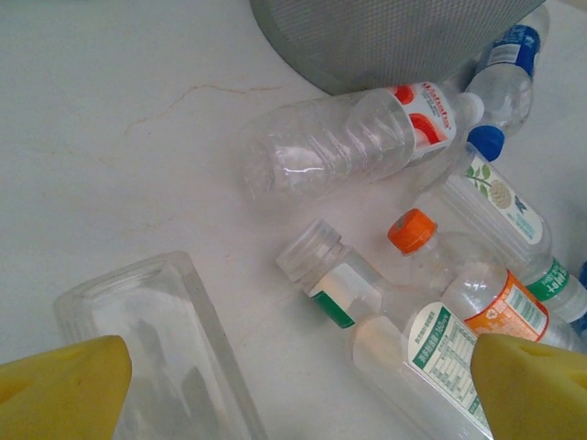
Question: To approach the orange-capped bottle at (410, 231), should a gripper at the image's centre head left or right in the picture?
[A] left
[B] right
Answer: [B] right

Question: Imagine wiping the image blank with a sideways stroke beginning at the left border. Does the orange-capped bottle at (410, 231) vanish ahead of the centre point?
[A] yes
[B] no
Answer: [B] no

